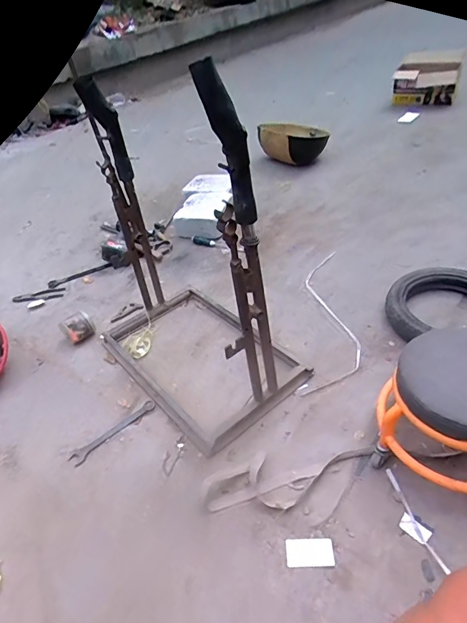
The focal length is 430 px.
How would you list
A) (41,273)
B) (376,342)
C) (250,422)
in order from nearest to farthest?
(250,422), (376,342), (41,273)

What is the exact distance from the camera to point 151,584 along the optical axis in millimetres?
791

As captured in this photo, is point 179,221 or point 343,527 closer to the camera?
point 343,527

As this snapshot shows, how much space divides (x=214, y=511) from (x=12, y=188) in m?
1.929

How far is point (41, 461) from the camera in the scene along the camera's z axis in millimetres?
1029

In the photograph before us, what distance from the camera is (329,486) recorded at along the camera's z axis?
2.954ft

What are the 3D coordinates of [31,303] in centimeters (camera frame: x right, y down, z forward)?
(-69.3, -2.7, 145.7)

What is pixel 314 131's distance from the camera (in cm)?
183.1

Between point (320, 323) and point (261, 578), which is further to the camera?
point (320, 323)

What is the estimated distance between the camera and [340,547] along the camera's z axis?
82.5 centimetres

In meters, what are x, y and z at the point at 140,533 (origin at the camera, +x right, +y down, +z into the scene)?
(-0.190, 0.452, 0.864)

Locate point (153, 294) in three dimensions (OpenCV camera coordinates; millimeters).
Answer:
(-248, -51, 1323)

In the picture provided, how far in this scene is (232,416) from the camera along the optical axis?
1.026 m

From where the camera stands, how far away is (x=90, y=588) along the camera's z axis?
0.802 m

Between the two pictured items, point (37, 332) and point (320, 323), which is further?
point (37, 332)

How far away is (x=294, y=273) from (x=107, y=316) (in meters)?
0.624

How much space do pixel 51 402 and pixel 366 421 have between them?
2.697 ft

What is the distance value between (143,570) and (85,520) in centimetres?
17.4

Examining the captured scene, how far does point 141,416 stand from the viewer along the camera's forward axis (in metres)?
1.095

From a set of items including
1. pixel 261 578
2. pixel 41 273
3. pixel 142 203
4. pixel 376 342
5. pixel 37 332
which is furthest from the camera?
pixel 142 203

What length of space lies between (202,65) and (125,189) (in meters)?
0.535

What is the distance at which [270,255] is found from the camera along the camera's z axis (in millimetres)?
1429

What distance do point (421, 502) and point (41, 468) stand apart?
0.851m
